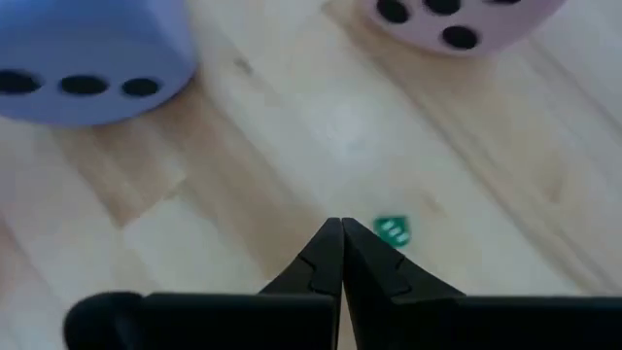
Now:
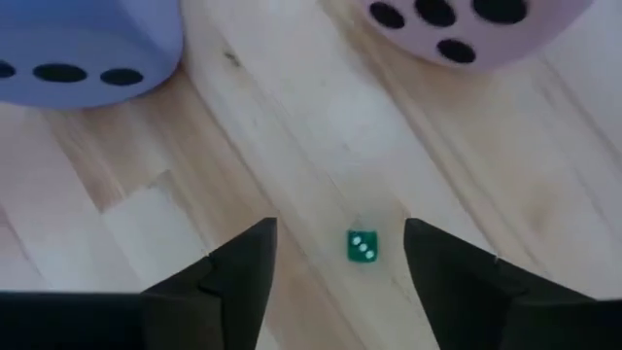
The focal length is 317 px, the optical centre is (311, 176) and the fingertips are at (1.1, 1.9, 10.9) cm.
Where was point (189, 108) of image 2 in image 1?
[205, 118]
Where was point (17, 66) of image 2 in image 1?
[45, 78]
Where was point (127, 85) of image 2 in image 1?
[145, 96]
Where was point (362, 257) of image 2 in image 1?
[394, 240]
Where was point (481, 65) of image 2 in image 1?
[483, 49]
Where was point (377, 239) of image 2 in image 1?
[409, 223]
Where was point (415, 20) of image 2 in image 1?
[421, 11]
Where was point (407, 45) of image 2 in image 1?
[411, 37]
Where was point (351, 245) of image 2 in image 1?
[382, 231]
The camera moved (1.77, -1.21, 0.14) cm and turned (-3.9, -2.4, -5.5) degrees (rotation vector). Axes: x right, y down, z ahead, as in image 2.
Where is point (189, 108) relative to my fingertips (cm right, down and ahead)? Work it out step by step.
Same point in image 1: (205, 118)
Lens distortion: small
Corrected for the turn = (205, 118) rotated by (3.9, 2.4, 5.5) degrees = (225, 87)
Disparity in x = 225 - 189 = 36 px
Pixels from centre = 225 - 311 = -86 px
Depth = (focal length · move right - pixels from centre · move ahead) / disparity = (317 · 1.77 - (-86) · 0.14) / 36 = (561.09 - (-12.04)) / 36 = 573.13 / 36 = 15.9 cm
Right of the camera = (x - centre x) · depth / focal length = (189 - 311) · 15.9 / 317 = -6.1 cm
Down from the camera = (y - centre y) · depth / focal length = (108 - 176) · 15.9 / 317 = -3.4 cm
Offset = (right, down, depth) - fingertips = (-6.1, -3.4, 15.9) - (1.1, 1.9, 10.9) = (-7.2, -5.3, 5.0) cm
Would the fingertips close on that exact spot? no
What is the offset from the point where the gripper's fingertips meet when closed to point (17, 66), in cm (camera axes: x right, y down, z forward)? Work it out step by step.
Same point in image 1: (45, 78)
Lens distortion: small
Corrected for the turn = (45, 78) rotated by (3.9, 2.4, 5.5) degrees = (72, 33)
Disparity in x = 72 - 17 = 55 px
Pixels from centre = 72 - 311 = -239 px
Depth = (focal length · move right - pixels from centre · move ahead) / disparity = (317 · 1.77 - (-239) · 0.14) / 55 = (561.09 - (-33.46)) / 55 = 594.55 / 55 = 10.8 cm
Right of the camera = (x - centre x) · depth / focal length = (17 - 311) · 10.8 / 317 = -10.0 cm
Down from the camera = (y - centre y) · depth / focal length = (66 - 176) · 10.8 / 317 = -3.7 cm
Offset = (right, down, depth) - fingertips = (-10.0, -3.7, 10.8) - (1.1, 1.9, 10.9) = (-11.1, -5.6, -0.1) cm
Would the fingertips close on that exact spot? no
